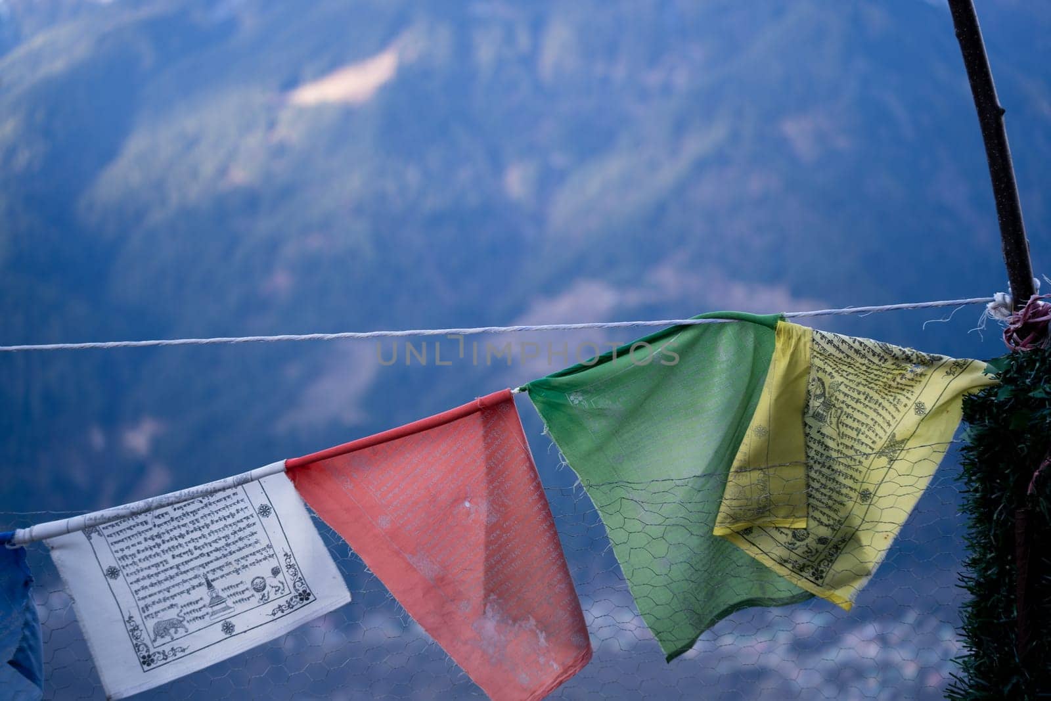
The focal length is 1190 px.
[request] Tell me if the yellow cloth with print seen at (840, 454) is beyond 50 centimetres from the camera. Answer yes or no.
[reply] Yes
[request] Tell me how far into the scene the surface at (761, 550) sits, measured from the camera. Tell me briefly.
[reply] 88.2 centimetres.
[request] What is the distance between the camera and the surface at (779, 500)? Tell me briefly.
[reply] About 87.8 centimetres from the camera.
